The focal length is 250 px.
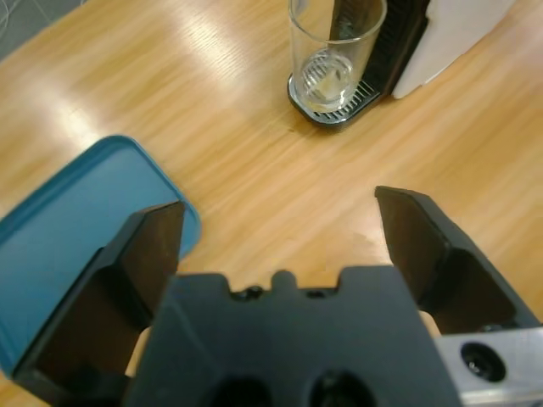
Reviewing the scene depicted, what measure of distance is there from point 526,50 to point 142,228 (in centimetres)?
46.5

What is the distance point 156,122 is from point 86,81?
0.398ft

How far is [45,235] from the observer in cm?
26.9

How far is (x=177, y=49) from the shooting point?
323 millimetres

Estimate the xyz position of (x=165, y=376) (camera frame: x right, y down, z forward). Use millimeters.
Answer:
(-18, 26, 41)

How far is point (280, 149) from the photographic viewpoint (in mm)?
283

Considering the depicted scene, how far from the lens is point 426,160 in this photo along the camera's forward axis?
270mm

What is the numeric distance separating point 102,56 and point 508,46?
1.705 ft

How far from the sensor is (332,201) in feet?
0.872

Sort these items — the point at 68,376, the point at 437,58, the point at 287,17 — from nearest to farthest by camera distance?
the point at 68,376 → the point at 437,58 → the point at 287,17

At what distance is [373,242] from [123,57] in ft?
1.270

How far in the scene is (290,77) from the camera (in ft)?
0.893

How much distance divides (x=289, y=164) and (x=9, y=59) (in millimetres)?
439

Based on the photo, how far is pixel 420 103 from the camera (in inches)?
11.27

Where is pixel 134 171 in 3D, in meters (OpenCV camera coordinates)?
(-0.160, -0.054, 0.282)

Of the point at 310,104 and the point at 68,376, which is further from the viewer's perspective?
the point at 310,104

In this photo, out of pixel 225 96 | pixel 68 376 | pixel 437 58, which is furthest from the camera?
pixel 225 96

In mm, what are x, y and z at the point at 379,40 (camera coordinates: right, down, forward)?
(92, -161, 224)

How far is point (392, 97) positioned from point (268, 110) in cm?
14.4

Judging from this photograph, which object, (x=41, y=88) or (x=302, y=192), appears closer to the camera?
(x=302, y=192)

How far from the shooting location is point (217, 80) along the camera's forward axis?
30.8 centimetres

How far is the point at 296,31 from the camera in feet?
0.624

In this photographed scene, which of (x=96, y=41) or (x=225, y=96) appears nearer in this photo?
(x=225, y=96)
